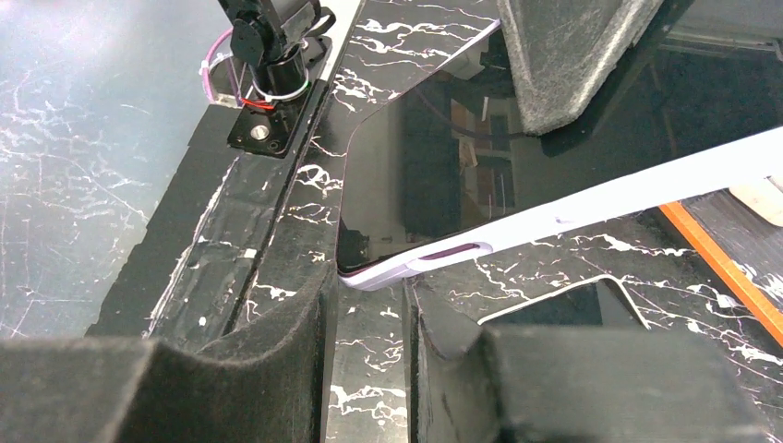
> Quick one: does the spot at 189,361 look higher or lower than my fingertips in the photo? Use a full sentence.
In the photo, the spot at 189,361 appears lower than the fingertips.
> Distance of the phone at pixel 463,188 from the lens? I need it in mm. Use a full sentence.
The phone at pixel 463,188 sits 107 mm from the camera.
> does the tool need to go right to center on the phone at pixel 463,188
Yes.
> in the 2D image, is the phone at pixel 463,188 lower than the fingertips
No.
